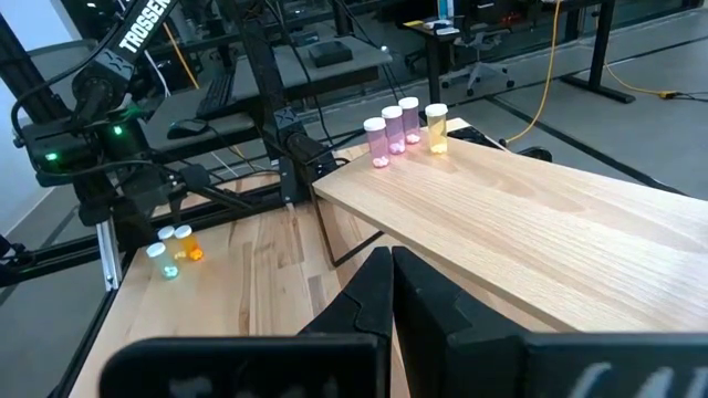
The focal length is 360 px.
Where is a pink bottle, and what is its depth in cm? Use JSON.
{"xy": [374, 125], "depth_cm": 44.4}
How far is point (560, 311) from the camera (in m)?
0.253
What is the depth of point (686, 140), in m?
2.098
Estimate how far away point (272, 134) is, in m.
0.657
